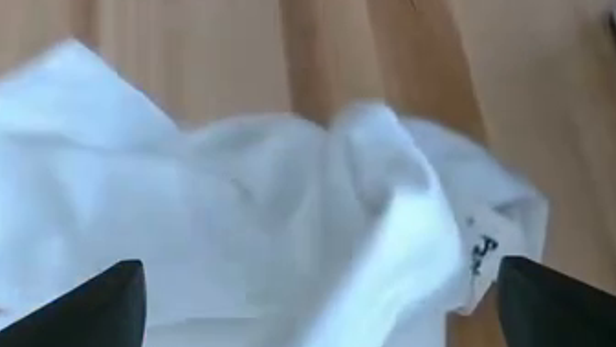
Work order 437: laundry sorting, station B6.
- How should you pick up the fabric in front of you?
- Pinch a raised fold between your fingertips and lift it gently.
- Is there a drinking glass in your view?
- No, I don't see a drinking glass.
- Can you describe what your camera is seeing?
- A rumpled white cloth with some black markings near one end lies on a wooden surface, with the dark tips of my gripper at the lower edges of the view.
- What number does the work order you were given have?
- The work order number is 437.
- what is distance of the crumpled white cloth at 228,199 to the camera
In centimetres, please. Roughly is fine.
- Around 25 cm
